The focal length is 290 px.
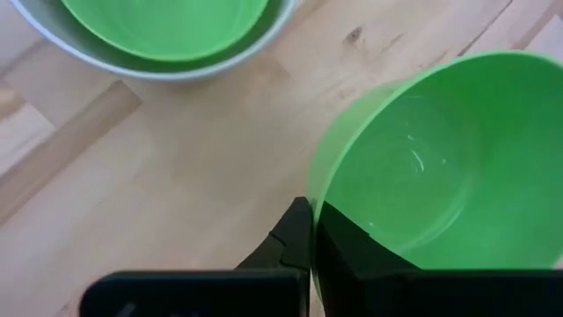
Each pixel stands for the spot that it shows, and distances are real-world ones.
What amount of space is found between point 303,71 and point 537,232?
187mm

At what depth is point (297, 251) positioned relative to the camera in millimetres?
66

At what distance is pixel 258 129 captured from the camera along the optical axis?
23.4 centimetres

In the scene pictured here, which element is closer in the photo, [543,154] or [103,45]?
[543,154]

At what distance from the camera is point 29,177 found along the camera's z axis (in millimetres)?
188

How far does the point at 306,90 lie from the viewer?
0.801ft

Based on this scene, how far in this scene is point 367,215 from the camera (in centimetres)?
14.7

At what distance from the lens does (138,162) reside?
8.20 inches

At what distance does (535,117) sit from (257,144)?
17.3 centimetres

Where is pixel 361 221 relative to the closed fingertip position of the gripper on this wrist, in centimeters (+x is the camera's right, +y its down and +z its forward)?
(3.0, 1.2, 3.7)

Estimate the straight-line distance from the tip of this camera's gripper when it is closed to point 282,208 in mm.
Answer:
132

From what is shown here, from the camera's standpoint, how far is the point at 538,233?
13.3 centimetres

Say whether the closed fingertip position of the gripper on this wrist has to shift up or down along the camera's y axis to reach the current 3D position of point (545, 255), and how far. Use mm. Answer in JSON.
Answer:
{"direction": "down", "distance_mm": 24}

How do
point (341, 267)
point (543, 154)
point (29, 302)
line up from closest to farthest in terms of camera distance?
point (341, 267), point (543, 154), point (29, 302)

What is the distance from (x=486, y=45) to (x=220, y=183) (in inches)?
12.09

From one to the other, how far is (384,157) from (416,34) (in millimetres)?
195

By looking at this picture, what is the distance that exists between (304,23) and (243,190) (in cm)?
15.2

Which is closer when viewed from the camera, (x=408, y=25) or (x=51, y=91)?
(x=51, y=91)

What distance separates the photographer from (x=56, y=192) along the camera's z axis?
0.193 m

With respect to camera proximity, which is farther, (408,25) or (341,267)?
(408,25)

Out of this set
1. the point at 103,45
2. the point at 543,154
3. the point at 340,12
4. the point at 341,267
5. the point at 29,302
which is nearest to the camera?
the point at 341,267

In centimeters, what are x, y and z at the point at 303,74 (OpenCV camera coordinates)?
(1.6, -7.5, 24.3)

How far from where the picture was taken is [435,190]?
0.497 ft

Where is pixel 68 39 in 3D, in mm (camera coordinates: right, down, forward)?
(-107, -61, 139)

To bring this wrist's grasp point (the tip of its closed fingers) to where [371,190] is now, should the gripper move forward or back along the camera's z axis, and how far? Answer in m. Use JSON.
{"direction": "forward", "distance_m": 0.034}

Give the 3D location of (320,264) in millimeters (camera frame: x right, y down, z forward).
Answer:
(11, 31, 87)

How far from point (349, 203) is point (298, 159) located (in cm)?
10.3
